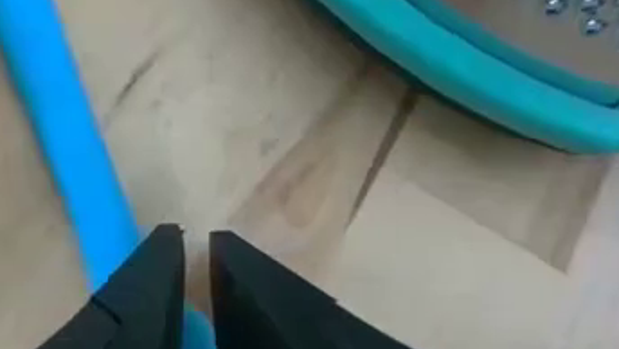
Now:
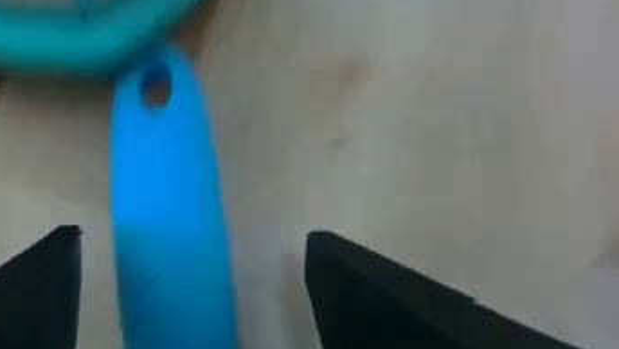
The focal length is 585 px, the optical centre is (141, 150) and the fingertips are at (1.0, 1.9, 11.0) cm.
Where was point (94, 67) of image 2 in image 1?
[601, 146]
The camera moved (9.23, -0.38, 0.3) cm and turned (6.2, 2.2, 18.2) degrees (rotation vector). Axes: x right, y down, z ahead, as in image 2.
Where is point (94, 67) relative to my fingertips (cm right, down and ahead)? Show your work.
In image 1: (601, 146)
Lens distortion: small
With the camera's turn undone = (601, 146) rotated by (-6.2, -2.2, -18.2) degrees = (549, 72)
Disparity in x = 549 - 94 = 455 px
Pixels from centre = 549 - 141 = 408 px
Depth = (focal length × move right - pixels from centre × move ahead) / disparity = (585 × 9.23 - 408 × 0.3) / 455 = (5399.55 - 122.4) / 455 = 5277.15 / 455 = 11.6 cm
Right of the camera = (x - centre x) × depth / focal length = (94 - 141) × 11.6 / 585 = -0.9 cm
Down from the camera = (y - centre y) × depth / focal length = (67 - 150) × 11.6 / 585 = -1.6 cm
Offset = (right, down, depth) - fingertips = (-0.9, -1.6, 11.6) - (1.0, 1.9, 11.0) = (-1.9, -3.5, 0.6) cm
If I closed now, would that point be between the fingertips? no
